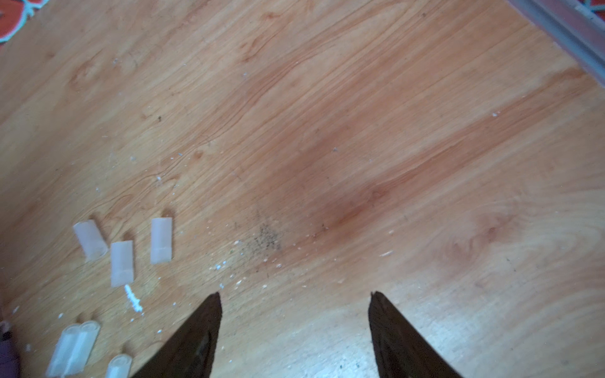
the point at (359,211)/the point at (264,155) closer to camera = the point at (359,211)
the point at (516,104)/the point at (168,359) closer to camera = the point at (168,359)
the point at (468,306)/the point at (432,43) closer to camera = the point at (468,306)
